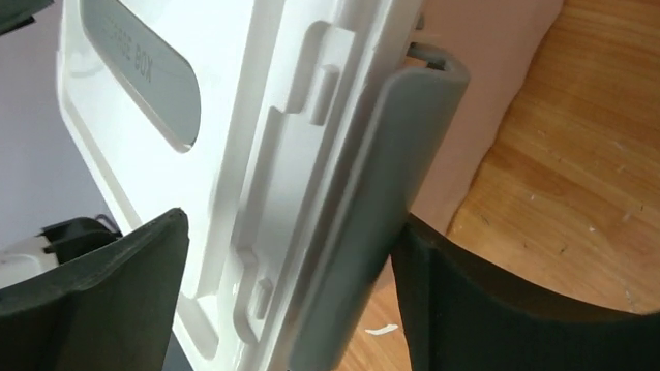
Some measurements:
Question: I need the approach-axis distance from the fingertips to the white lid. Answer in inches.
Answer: 1.3in

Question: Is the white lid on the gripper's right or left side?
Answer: left

